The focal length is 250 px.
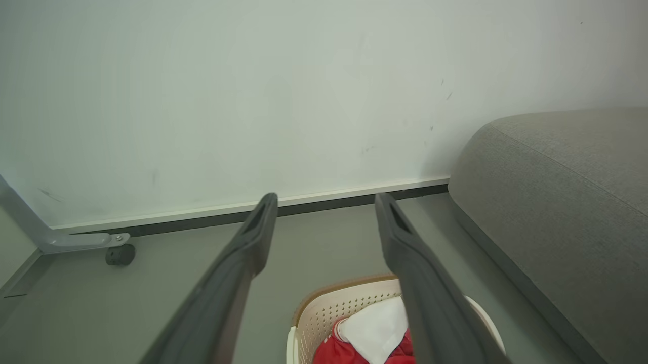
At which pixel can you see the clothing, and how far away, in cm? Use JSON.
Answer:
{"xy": [334, 351], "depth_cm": 43.5}

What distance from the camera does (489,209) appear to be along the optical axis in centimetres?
56.0

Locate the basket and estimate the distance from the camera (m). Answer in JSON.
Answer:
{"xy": [334, 308], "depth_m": 0.451}

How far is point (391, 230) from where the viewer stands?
9.3 centimetres

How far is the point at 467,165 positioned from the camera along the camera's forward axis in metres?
0.617

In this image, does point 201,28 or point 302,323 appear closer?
point 302,323

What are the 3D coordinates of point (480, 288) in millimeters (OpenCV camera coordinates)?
(376, 233, 585)

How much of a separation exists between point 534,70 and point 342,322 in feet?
2.807

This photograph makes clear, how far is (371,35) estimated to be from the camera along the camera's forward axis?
533 millimetres

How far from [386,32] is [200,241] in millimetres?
707

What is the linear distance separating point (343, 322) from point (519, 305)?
0.429 meters

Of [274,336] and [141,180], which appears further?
[141,180]

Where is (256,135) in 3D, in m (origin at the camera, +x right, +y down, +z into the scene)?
(-0.174, -0.144, 0.602)

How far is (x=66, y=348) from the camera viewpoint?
439 mm

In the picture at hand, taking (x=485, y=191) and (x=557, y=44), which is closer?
(x=485, y=191)

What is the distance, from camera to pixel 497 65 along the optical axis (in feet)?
2.105

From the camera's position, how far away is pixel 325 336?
47.0 cm

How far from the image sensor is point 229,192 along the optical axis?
674mm

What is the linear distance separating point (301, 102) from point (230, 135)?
0.191 m
